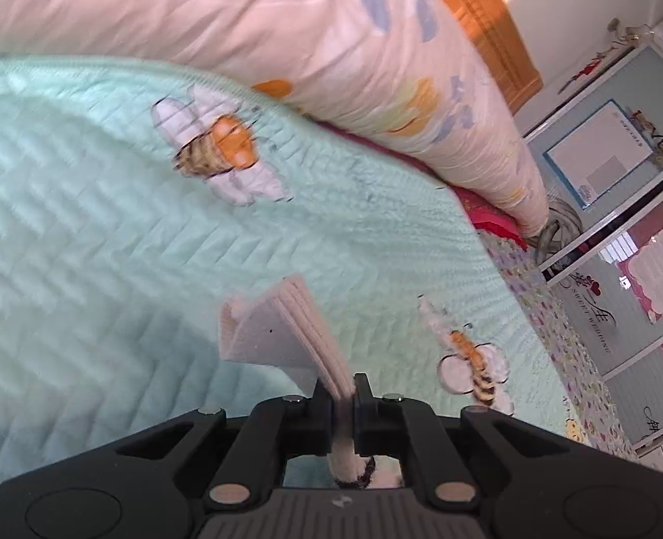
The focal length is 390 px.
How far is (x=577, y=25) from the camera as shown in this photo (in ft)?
4.039

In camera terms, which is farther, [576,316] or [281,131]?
[576,316]

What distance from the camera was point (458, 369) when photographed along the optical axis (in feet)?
1.198

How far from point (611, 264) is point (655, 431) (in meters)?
1.088

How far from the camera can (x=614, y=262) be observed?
5.710 feet

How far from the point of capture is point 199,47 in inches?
9.18

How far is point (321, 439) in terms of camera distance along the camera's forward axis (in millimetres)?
91

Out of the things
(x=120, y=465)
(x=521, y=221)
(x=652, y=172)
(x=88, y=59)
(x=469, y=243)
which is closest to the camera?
(x=120, y=465)

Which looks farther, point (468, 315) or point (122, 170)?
point (468, 315)

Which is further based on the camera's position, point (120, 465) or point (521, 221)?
point (521, 221)

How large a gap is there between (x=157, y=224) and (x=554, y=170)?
231.8 centimetres

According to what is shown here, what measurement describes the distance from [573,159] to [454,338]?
2.086 metres

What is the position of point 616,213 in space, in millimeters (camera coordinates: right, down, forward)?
(1617, -344, 1723)

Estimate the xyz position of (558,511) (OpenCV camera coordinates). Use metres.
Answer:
(0.037, 0.039, 0.045)

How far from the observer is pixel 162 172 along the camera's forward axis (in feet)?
0.795

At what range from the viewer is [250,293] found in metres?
0.247

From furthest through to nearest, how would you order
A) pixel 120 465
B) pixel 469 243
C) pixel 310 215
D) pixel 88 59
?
pixel 469 243
pixel 310 215
pixel 88 59
pixel 120 465

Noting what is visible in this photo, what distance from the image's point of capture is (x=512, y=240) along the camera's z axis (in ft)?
3.839

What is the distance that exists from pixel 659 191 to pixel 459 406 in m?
2.192

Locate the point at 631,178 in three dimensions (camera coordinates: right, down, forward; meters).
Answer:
(1.708, -0.551, 1.650)

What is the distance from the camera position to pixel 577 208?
6.152 ft

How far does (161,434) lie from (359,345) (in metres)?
0.221

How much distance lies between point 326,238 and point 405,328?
109 millimetres
